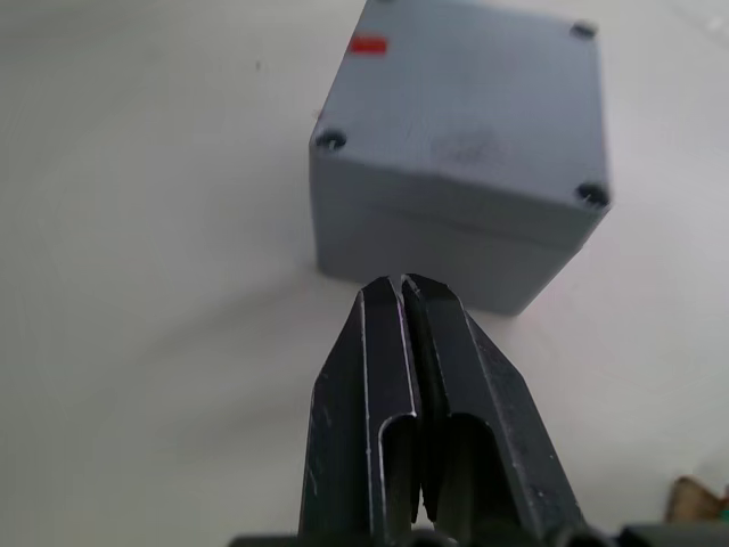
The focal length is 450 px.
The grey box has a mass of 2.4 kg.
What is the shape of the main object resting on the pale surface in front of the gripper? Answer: It is a box shape with flat sides and straight edges.
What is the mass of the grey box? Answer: The mass of the grey box is 2.4 kg.
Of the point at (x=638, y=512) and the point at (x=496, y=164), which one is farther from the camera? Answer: The point at (x=638, y=512), by depth.
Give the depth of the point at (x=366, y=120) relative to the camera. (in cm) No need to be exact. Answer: It's roughly 11 cm from the lens.
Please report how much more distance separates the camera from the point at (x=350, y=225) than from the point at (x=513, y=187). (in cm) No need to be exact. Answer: Roughly 2 cm.
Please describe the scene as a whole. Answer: A black gripper with two tapered fingers extends from the bottom of the view towards a grey box on a pale, off-white surface. The box has dark recessed fasteners at the corners of its top and a small red mark near one edge. Part of a brown object with a touch of green is visible at the lower right.
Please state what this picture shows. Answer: The picture shows a black two-fingered gripper pointing towards a grey box with a small red mark on its top, set on a pale surface.
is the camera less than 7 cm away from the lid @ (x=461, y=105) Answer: no
